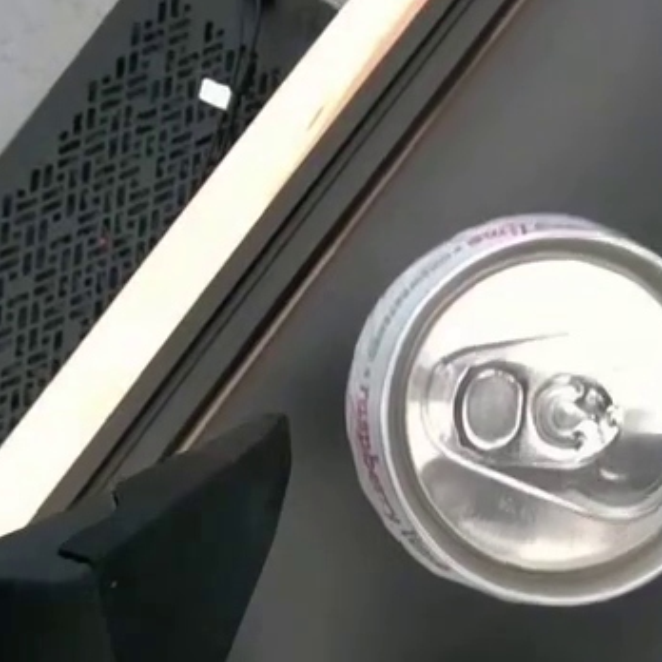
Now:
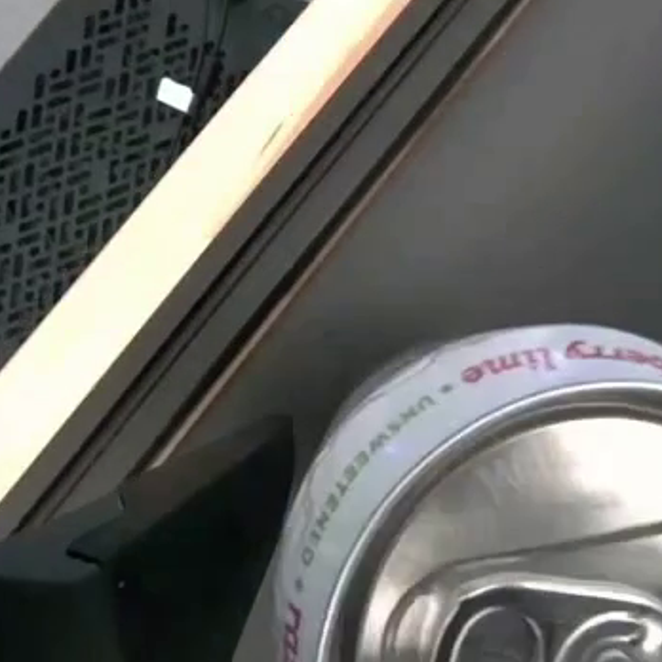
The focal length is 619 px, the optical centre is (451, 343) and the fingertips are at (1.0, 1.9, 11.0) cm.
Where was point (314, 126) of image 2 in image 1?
[351, 106]
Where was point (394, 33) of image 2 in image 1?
[415, 27]
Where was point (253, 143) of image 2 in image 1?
[301, 122]
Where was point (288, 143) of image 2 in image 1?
[329, 121]
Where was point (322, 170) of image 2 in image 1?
[358, 142]
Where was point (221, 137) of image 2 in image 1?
[272, 118]
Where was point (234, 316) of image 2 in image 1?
[289, 266]
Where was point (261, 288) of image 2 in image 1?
[308, 243]
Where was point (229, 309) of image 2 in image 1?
[278, 266]
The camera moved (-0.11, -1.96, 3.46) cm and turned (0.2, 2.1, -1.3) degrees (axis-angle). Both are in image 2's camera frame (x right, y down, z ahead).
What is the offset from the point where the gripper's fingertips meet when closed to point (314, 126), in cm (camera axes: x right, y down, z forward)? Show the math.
Same point in image 1: (351, 106)
Lens distortion: small
Corrected for the turn = (351, 106) rotated by (-0.2, -2.1, 1.3) degrees = (333, 104)
Shift in y = 104 - 126 = -22 px
Pixels from centre = 104 - 343 = -239 px
Depth = (focal length * move down - pixels from centre * move ahead) / shift = (619 * (-1.96) - (-239) * 3.46) / (-22) = (-1213.24 - (-826.94)) / (-22) = -386.3 / (-22) = 17.6 cm
Right of the camera = (x - centre x) * depth / focal length = (314 - 451) * 17.6 / 619 = -3.9 cm
Down from the camera = (y - centre y) * depth / focal length = (126 - 343) * 17.6 / 619 = -6.2 cm
From the fingertips = (right, down, depth) - fingertips = (-3.9, -6.2, 17.6) - (1.0, 1.9, 11.0) = (-4.9, -8.1, 6.6) cm
Is that point where the fingertips would close? no
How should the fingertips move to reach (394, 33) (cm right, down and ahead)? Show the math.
Same point in image 1: (415, 27)
Lens distortion: small
Corrected for the turn = (415, 27) rotated by (-0.2, -2.1, 1.3) degrees = (399, 28)
Shift in x = 399 - 394 = 5 px, too small to triangulate
Depth by eye ~ 17.0 cm
Right of the camera = (x - centre x) * depth / focal length = (394 - 451) * 17.0 / 619 = -1.6 cm
Down from the camera = (y - centre y) * depth / focal length = (33 - 343) * 17.0 / 619 = -8.5 cm
From the fingertips = (right, down, depth) - fingertips = (-1.6, -8.5, 17.0) - (1.0, 1.9, 11.0) = (-2.6, -10.4, 6.0) cm
Is that point where the fingertips would close? no
